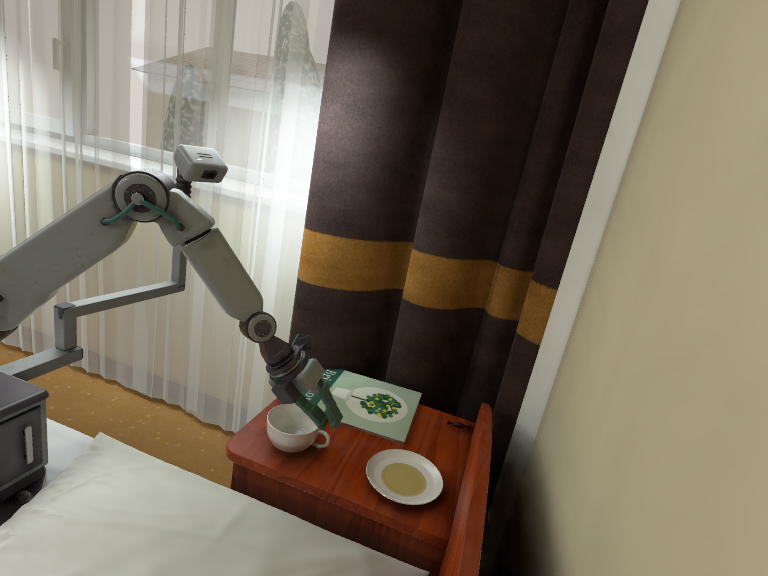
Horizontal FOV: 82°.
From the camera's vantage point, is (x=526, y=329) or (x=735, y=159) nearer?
(x=735, y=159)

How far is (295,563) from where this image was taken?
56.6 cm

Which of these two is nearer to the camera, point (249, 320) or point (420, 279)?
point (249, 320)

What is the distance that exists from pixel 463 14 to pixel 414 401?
0.937 metres

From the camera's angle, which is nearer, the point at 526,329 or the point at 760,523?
the point at 760,523

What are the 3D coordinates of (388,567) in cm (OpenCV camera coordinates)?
(0.7, 41.3, 65.3)

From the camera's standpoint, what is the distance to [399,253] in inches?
48.88

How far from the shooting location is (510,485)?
1.032m

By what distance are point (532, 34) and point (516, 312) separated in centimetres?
67.5

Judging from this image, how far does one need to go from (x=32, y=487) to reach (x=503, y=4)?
129.4 cm

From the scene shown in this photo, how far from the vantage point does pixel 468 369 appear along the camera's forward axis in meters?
1.303

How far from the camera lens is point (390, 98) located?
3.441 feet

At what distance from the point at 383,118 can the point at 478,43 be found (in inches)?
10.43

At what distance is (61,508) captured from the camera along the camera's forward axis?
1.930 feet

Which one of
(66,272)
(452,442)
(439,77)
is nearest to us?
(66,272)

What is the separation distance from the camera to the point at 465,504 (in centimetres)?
59.4

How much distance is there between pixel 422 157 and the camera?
1172 millimetres

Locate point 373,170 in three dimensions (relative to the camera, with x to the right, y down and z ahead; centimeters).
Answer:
(-2.6, -29.1, 109.3)

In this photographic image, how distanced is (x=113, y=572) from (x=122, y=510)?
104mm

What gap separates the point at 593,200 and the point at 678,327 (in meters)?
0.548

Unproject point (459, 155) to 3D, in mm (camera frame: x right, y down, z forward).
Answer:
(181, -317, 1057)

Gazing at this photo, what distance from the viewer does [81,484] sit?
642 mm

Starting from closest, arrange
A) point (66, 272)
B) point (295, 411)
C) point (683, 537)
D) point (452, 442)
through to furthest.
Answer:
point (683, 537)
point (66, 272)
point (295, 411)
point (452, 442)
